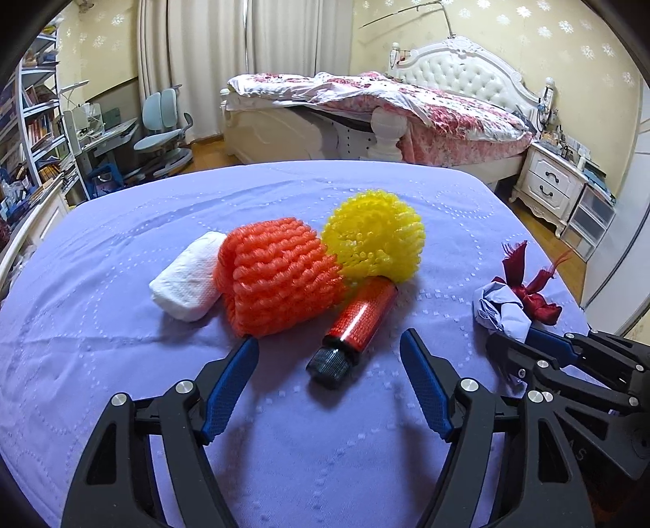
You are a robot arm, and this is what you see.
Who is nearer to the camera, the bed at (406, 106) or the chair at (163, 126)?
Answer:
The bed
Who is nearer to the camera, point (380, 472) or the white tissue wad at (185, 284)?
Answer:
Point (380, 472)
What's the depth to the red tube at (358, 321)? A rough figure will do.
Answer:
5 inches
